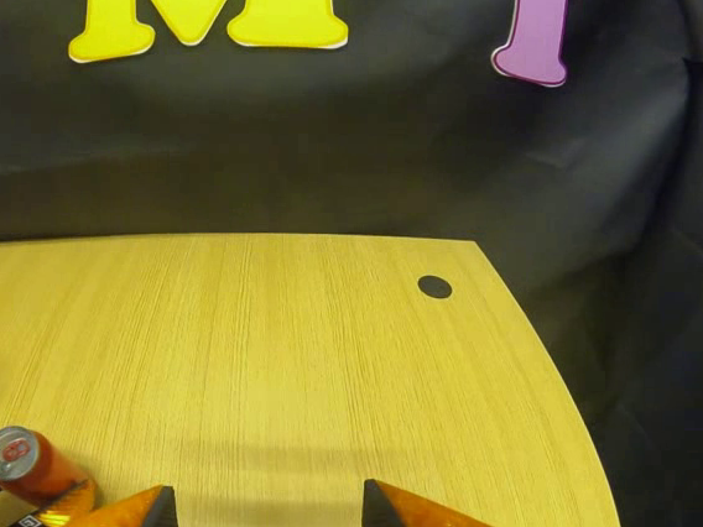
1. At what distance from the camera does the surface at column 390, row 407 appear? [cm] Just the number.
41.1
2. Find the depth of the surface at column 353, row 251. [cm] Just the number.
65.7
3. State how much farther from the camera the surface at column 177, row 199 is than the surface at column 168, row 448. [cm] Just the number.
25.0
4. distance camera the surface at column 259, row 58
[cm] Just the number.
44.6
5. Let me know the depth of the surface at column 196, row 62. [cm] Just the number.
42.8
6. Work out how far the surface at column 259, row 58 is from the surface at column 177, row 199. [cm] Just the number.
27.5
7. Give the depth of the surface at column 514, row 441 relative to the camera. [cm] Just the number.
39.6
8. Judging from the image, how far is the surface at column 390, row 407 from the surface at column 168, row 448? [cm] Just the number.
24.1
